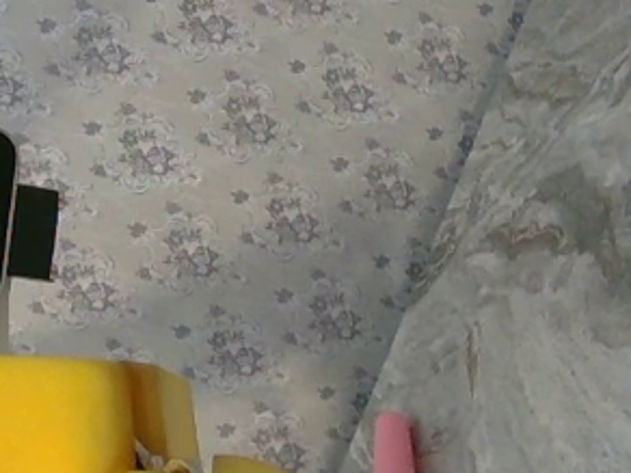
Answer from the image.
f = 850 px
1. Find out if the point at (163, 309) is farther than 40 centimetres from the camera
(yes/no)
Yes.
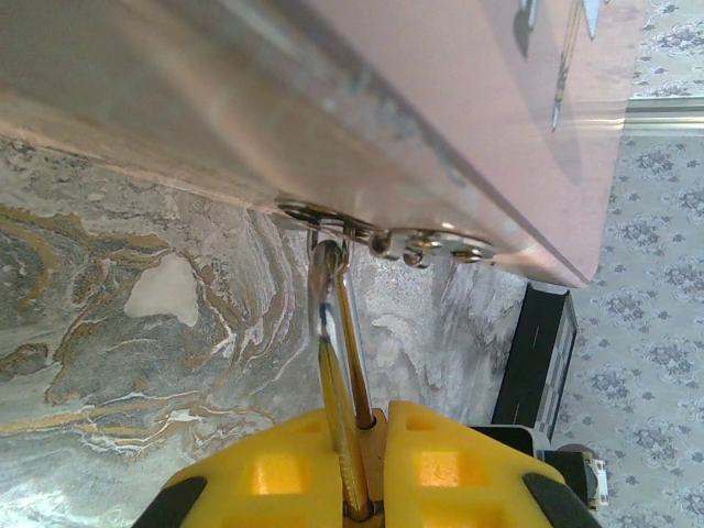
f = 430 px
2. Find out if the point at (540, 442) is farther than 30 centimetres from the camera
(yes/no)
No.
